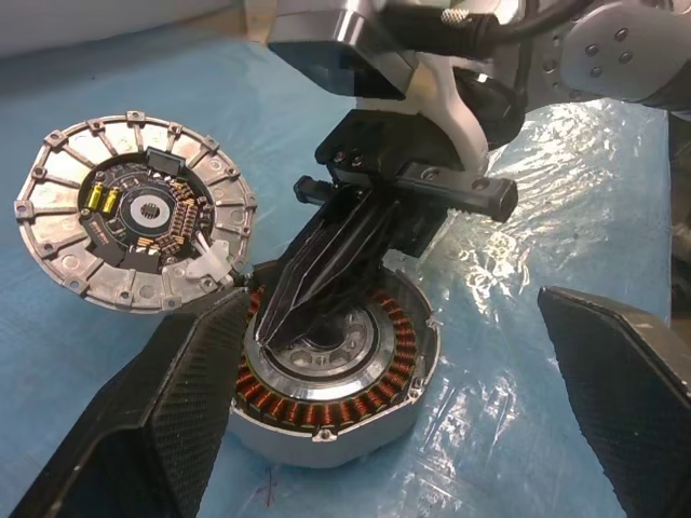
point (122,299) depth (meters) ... 0.14
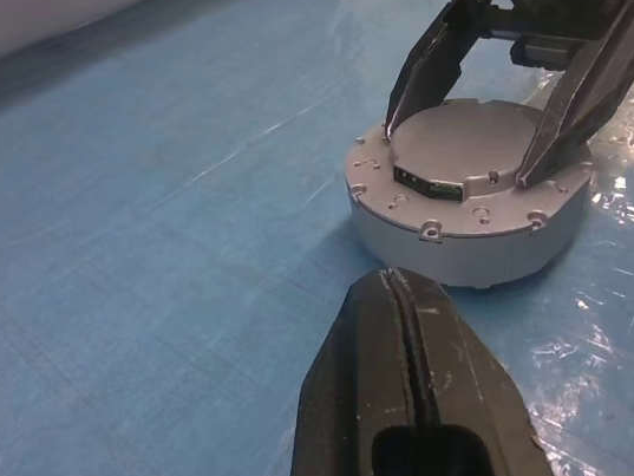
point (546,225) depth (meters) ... 0.16
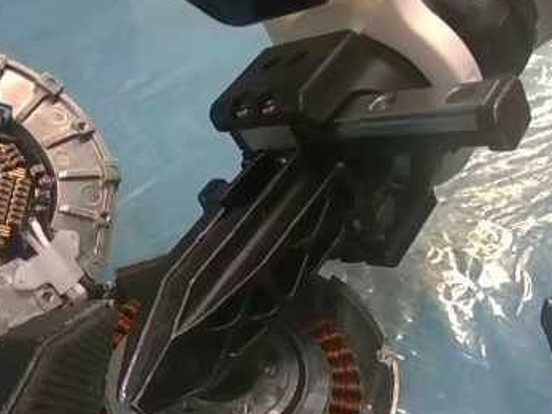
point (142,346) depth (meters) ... 0.14
